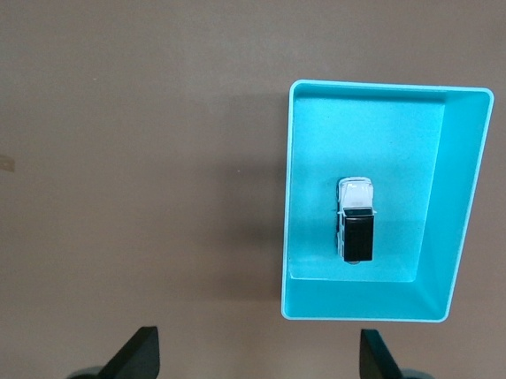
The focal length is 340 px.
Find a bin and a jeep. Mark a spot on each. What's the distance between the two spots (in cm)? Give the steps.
Bin: at (453, 203), depth ~ 47.2 cm
Jeep: at (356, 222), depth ~ 49.0 cm
Offset in the image plane ~ 13.5 cm
Depth offset = 49.0 - 47.2 = 1.8 cm
Distance = sqrt(offset in the image plane**2 + depth offset**2) = sqrt(13.5**2 + 1.8**2) = 13.6 cm
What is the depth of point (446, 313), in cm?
48.6
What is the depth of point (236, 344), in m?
0.619
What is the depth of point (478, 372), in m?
0.648
